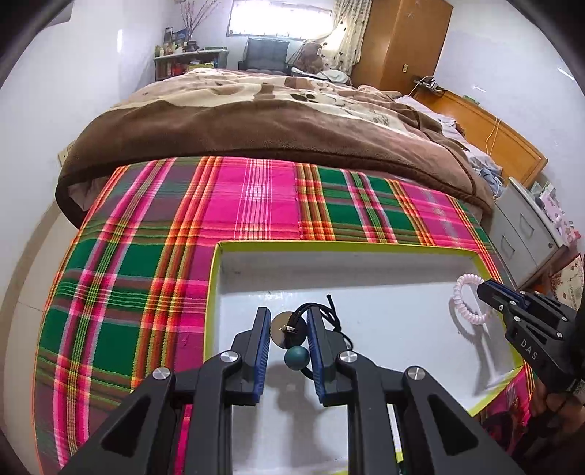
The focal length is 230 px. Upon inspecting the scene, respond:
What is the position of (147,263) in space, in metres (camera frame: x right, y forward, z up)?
(-0.119, 0.161, -0.007)

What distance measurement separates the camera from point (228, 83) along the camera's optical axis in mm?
776

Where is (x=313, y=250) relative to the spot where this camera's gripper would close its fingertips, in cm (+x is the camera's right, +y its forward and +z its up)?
(1.7, 3.5, 3.9)

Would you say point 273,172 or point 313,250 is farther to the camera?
point 273,172

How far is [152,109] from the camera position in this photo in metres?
0.461

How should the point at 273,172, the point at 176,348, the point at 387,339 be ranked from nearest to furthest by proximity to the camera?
the point at 176,348
the point at 387,339
the point at 273,172

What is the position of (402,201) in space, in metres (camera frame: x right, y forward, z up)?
(0.161, 0.286, 0.077)

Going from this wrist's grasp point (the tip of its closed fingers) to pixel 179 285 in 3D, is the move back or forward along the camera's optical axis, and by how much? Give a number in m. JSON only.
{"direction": "forward", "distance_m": 0.026}

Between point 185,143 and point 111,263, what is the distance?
434mm

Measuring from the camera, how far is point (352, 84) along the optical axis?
1.985 m

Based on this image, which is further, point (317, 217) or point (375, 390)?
point (317, 217)

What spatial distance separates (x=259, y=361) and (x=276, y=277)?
0.312ft

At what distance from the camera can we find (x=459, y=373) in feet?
0.453

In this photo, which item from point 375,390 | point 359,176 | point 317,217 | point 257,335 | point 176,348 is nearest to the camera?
point 375,390

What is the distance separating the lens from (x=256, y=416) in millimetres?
109

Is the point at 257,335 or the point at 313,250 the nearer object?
the point at 257,335

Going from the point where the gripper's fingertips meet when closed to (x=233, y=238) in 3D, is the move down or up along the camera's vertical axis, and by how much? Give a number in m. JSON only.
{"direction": "up", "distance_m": 0.051}

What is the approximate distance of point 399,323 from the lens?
0.538 feet

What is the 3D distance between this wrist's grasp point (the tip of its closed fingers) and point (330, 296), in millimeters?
51

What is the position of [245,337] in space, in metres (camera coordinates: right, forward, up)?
(-0.020, 0.094, -0.037)

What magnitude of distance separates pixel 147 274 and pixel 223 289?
6.7cm

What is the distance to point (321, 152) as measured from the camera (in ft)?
1.789

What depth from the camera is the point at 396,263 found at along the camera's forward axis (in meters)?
0.187

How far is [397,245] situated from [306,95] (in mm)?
898

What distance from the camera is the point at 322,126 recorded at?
58.2cm

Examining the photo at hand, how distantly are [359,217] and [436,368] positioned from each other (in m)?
0.176

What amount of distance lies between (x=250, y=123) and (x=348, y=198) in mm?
427
